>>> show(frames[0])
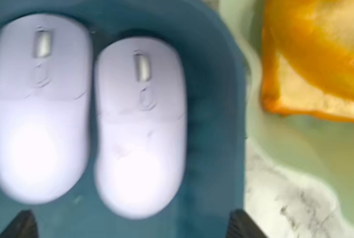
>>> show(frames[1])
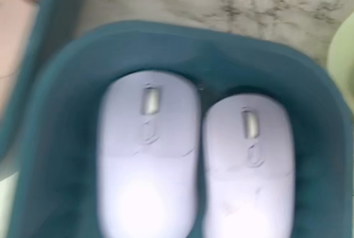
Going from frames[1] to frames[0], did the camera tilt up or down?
Down.
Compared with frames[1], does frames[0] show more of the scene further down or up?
Down.
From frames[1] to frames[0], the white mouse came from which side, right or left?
Right.
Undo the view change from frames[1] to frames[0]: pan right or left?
Left.
